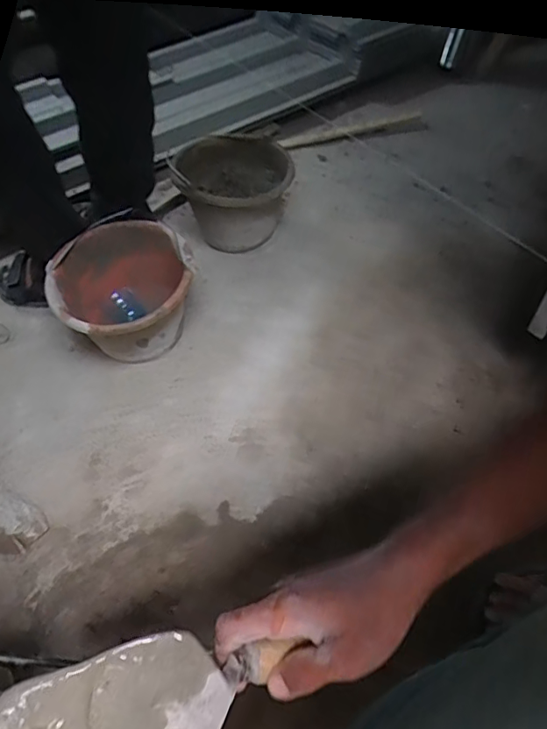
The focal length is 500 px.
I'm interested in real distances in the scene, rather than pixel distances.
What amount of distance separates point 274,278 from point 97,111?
1.329 feet

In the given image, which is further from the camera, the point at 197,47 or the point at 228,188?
the point at 197,47

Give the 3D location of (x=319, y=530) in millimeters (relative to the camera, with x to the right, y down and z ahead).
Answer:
(63, 229, 690)

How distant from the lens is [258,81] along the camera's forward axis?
3.434 feet

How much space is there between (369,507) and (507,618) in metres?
0.206

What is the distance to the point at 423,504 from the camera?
69.3 centimetres

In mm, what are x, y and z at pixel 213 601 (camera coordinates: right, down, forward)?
(-79, 311, 657)

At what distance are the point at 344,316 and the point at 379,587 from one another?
2.053 ft

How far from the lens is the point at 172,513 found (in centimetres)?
71.2

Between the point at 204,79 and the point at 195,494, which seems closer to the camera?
the point at 195,494

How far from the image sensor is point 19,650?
0.617 meters

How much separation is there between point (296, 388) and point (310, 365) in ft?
0.163

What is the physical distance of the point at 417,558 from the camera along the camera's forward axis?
318 millimetres

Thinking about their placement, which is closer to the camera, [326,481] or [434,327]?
[326,481]

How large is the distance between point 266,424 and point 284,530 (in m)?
0.166

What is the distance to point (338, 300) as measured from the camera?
0.914 meters

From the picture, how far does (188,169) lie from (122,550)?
2.323 ft

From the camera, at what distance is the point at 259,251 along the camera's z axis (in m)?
0.999

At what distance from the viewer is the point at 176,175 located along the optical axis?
89.5 centimetres

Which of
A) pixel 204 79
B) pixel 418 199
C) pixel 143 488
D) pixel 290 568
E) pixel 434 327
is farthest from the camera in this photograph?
pixel 204 79

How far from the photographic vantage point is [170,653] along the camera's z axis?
28.5 cm

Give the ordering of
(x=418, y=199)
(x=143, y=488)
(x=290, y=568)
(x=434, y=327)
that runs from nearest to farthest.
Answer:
(x=290, y=568) < (x=143, y=488) < (x=434, y=327) < (x=418, y=199)

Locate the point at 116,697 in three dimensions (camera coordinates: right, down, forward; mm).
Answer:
(-86, 183, 275)
